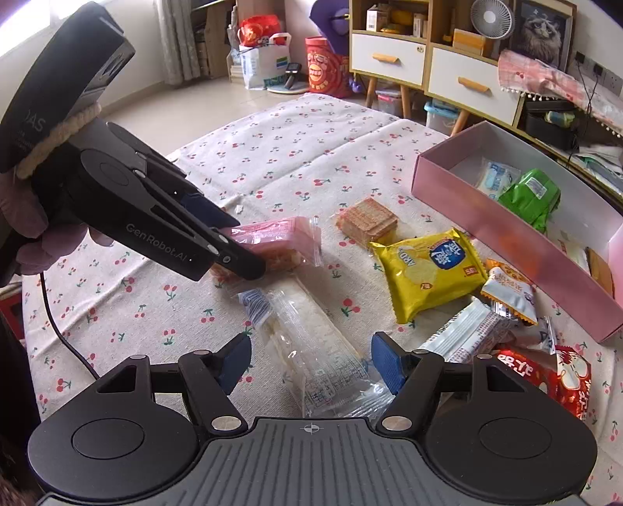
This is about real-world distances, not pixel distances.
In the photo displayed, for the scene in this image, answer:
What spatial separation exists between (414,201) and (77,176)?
0.871 feet

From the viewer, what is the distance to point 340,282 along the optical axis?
0.684ft

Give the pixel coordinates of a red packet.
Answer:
[552, 377]

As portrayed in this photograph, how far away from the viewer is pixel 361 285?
0.206 m

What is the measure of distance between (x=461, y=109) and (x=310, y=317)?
1.124 m

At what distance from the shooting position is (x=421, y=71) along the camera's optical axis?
869mm

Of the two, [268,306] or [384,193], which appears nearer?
[268,306]

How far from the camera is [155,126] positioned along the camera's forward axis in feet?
4.606

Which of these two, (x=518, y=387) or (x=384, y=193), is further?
(x=384, y=193)

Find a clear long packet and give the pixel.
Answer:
(311,350)

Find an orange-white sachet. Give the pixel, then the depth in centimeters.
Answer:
(506, 288), 17.2 centimeters

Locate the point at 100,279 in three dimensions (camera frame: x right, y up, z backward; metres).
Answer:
(-0.198, -0.010, -0.219)

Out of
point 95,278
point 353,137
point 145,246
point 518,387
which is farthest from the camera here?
point 353,137

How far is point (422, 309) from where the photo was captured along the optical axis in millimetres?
178

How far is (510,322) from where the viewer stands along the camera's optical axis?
6.16 inches

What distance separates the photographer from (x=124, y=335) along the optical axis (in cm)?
18.3

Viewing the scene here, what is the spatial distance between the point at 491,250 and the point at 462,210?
1.76 inches

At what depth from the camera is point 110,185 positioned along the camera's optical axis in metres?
0.095

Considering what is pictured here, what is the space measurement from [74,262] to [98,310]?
93mm

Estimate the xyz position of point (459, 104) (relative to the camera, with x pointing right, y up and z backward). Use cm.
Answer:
(54.4, 60.9, -85.5)
